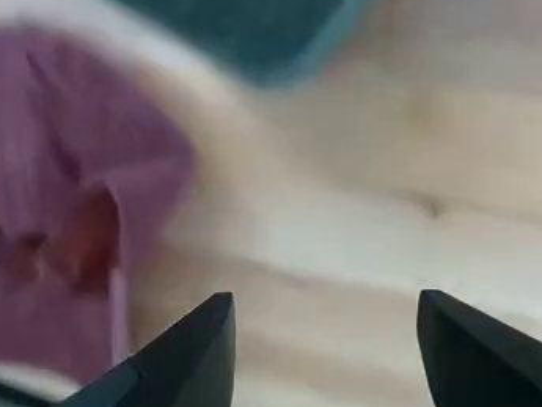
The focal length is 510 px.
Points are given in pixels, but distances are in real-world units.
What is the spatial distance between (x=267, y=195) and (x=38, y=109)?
4.68 inches

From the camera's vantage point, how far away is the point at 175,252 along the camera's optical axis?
0.895ft

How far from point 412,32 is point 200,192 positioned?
0.122 meters

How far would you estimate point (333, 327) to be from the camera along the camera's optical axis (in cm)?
24.8

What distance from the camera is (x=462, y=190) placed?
0.672 feet

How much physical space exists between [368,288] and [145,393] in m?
0.181

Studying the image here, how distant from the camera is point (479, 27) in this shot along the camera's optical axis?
0.611ft

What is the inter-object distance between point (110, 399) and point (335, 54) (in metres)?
0.177

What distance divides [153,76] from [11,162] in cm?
8.5

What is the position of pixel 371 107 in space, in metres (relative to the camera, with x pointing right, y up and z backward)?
(0.041, 0.039, -0.210)

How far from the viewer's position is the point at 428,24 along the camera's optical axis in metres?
0.193

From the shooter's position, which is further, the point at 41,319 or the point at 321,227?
the point at 41,319

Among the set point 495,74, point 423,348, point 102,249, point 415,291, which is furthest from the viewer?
point 102,249

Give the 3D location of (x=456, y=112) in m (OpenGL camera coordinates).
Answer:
(0.072, 0.035, -0.197)

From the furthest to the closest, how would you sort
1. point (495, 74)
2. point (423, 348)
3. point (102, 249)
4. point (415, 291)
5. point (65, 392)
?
point (65, 392)
point (102, 249)
point (415, 291)
point (495, 74)
point (423, 348)

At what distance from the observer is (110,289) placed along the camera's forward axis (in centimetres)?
25.8

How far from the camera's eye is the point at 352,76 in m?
0.210

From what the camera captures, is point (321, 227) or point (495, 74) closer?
point (495, 74)

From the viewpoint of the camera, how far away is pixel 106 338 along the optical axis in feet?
0.911

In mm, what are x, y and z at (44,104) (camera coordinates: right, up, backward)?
(-109, 47, -252)

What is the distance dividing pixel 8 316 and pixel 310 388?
17.7 centimetres

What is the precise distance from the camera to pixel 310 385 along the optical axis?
26.4 cm

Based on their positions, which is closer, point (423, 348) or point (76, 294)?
point (423, 348)
